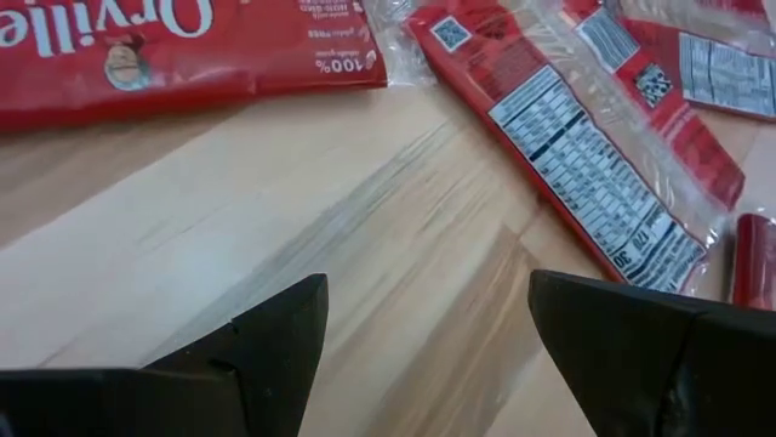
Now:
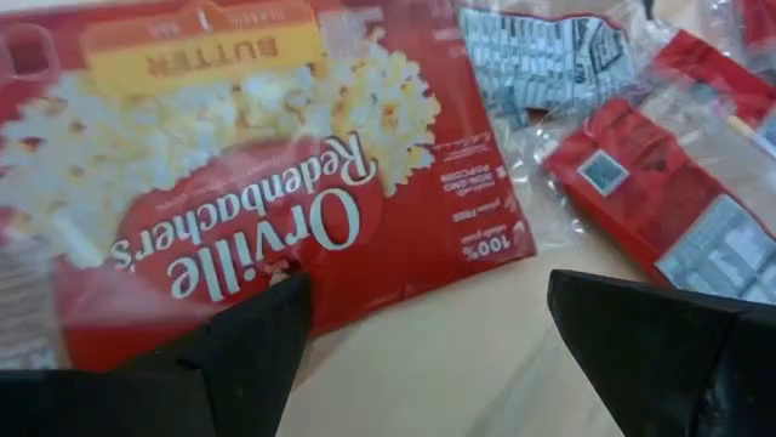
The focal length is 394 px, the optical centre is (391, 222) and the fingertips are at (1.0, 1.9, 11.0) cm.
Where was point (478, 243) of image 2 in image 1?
[331, 60]
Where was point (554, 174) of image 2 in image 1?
[411, 31]
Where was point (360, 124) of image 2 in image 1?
out of view
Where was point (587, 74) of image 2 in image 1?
out of view
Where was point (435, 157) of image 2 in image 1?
out of view
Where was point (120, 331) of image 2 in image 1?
out of view
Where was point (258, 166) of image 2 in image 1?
out of view
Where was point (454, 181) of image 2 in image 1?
[310, 5]
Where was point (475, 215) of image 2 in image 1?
[330, 36]
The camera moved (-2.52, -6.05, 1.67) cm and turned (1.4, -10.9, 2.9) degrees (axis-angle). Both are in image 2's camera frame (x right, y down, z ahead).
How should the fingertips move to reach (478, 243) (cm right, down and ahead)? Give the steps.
Match in image 1: (331, 60)
Lens distortion: small
Corrected for the turn = (331, 60) rotated by (-1.4, 10.9, -2.9) degrees = (399, 74)
Shift in y = 74 − 243 = -169 px
Pixels from centre = 74 − 222 = -148 px
Depth = (focal length × move down − pixels from centre × move ahead) ÷ shift = (394 × (-6.05) − (-148) × 1.67) ÷ (-169) = (-2383.7 − (-247.16)) ÷ (-169) = -2136.54 ÷ (-169) = 12.6 cm
Right of the camera = (x − centre x) × depth ÷ focal length = (478 − 391) × 12.6 ÷ 394 = 2.8 cm
Down from the camera = (y − centre y) × depth ÷ focal length = (243 − 222) × 12.6 ÷ 394 = 0.7 cm
Offset = (right, down, depth) − fingertips = (2.8, 0.7, 12.6) − (1.0, 1.9, 11.0) = (1.8, -1.2, 1.6) cm
Between the fingers? no
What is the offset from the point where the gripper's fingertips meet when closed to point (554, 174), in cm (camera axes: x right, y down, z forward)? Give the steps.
Match in image 1: (411, 31)
Lens distortion: small
Corrected for the turn = (411, 31) rotated by (-1.4, 10.9, -2.9) degrees = (477, 35)
Shift in y = 35 − 174 = -139 px
Pixels from centre = 35 − 222 = -187 px
Depth = (focal length × move down − pixels from centre × move ahead) ÷ shift = (394 × (-6.05) − (-187) × 1.67) ÷ (-139) = (-2383.7 − (-312.29)) ÷ (-139) = -2071.41 ÷ (-139) = 14.9 cm
Right of the camera = (x − centre x) × depth ÷ focal length = (554 − 391) × 14.9 ÷ 394 = 6.2 cm
Down from the camera = (y − centre y) × depth ÷ focal length = (174 − 222) × 14.9 ÷ 394 = -1.8 cm
Offset = (right, down, depth) − fingertips = (6.2, -1.8, 14.9) − (1.0, 1.9, 11.0) = (5.2, -3.7, 3.9) cm
Between the fingers? no
